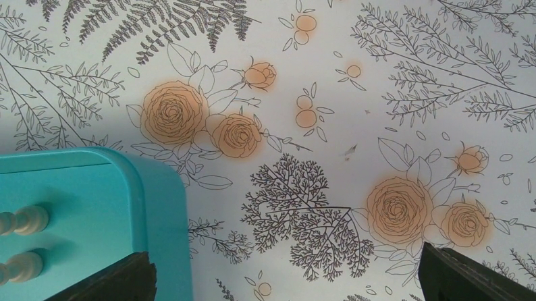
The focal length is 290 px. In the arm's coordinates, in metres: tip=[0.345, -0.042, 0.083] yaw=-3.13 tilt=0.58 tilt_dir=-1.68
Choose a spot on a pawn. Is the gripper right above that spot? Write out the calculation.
Pawn: pixel (26, 222)
Going straight down, the gripper lands at: (285, 240)
Offset right in the image ≈ -0.138 m
Offset up in the image ≈ 0.013 m
Image right, in the arm's axes = (cos(yaw), sin(yaw)) = (cos(-3.13), sin(-3.13)) = (-1.000, -0.012)
Image up, in the arm's axes = (-sin(yaw), cos(yaw)) = (0.012, -1.000)
Move = offset right × image right + offset up × image up = -0.138 × (-1.000, -0.012) + 0.013 × (0.012, -1.000) = (0.138, -0.011) m
Target = tip + move = (0.345, -0.042) + (0.138, -0.011) = (0.483, -0.053) m
Distance to move = √(0.138² + (-0.011)²) = 0.138 m
Lined up (within 0.02 m)? 0.138 ≥ 0.02, so no
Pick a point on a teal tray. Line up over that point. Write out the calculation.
Teal tray: pixel (110, 194)
Going straight down, the gripper lands at: (285, 240)
Offset right in the image ≈ -0.101 m
Offset up in the image ≈ 0.028 m
Image right, in the arm's axes = (cos(yaw), sin(yaw)) = (cos(-3.13), sin(-3.13)) = (-1.000, -0.012)
Image up, in the arm's axes = (-sin(yaw), cos(yaw)) = (0.012, -1.000)
Move = offset right × image right + offset up × image up = -0.101 × (-1.000, -0.012) + 0.028 × (0.012, -1.000) = (0.101, -0.027) m
Target = tip + move = (0.345, -0.042) + (0.101, -0.027) = (0.446, -0.069) m
Distance to move = √(0.101² + (-0.027)²) = 0.105 m
Lined up before moving (within 0.02 m)? 0.105 ≥ 0.02, so no
